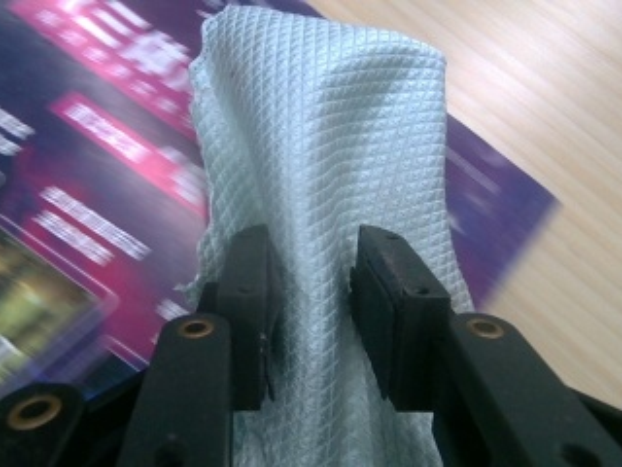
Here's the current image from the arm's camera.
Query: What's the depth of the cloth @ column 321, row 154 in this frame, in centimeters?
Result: around 8.8 cm
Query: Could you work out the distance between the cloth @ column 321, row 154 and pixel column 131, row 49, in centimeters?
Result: around 8.7 cm
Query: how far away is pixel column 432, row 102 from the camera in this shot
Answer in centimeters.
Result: around 10.5 cm
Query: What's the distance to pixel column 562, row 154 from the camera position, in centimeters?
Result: around 16.9 cm
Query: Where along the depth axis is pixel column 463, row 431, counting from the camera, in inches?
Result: around 2.4 in
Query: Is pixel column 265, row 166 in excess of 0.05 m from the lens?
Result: yes
